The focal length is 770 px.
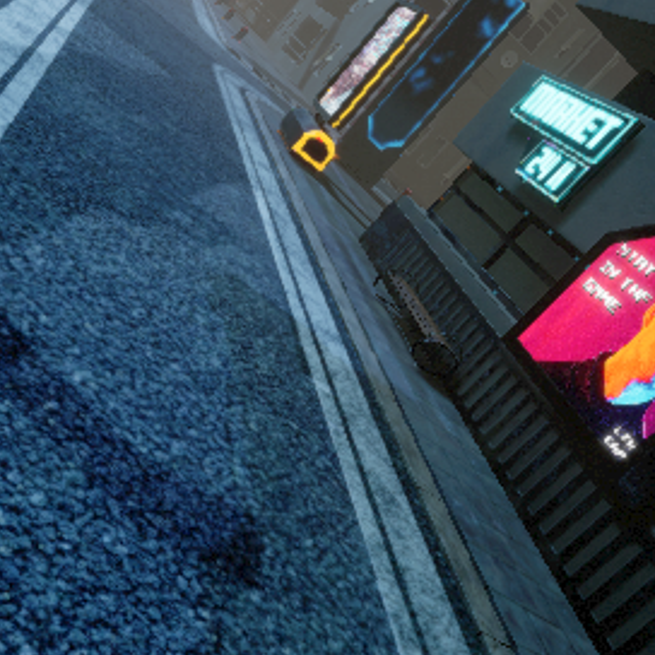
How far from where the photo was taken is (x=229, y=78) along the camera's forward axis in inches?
660

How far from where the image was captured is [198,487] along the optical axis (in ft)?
12.1

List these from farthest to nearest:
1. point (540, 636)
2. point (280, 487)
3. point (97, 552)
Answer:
point (540, 636)
point (280, 487)
point (97, 552)

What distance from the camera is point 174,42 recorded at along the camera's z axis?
593 inches

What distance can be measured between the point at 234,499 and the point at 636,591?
10.9 feet

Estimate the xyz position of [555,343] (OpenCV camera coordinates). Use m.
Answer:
(2.18, 0.12, 7.58)

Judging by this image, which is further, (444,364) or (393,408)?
(444,364)

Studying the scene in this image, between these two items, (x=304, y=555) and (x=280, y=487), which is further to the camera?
(x=280, y=487)

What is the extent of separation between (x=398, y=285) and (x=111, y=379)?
5766mm

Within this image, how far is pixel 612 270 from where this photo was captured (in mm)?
7483

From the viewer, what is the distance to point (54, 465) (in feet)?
10.1

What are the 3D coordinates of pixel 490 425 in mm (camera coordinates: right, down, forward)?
(1550, 914, 7603)

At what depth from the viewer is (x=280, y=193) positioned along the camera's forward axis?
10795 mm

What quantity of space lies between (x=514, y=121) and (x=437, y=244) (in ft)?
6.47

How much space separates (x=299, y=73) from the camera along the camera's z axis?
29.6 meters

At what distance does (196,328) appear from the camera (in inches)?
200

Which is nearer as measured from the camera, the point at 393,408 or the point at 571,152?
the point at 393,408

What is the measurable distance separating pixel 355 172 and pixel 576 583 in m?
13.6

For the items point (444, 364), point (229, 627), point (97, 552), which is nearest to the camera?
point (97, 552)

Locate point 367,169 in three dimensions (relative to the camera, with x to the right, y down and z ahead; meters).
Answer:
(0.92, -3.85, 18.42)

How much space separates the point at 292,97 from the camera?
77.4 ft

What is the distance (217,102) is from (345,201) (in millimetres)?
2935

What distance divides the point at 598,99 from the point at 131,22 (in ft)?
27.0
